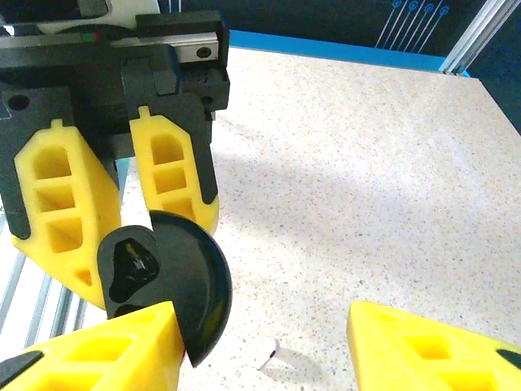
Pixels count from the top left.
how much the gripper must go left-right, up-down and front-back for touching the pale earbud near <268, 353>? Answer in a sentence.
The gripper-frame move from the fingertips to the pale earbud near <268, 353> is 0 in right, 8 in down and 5 in forward.
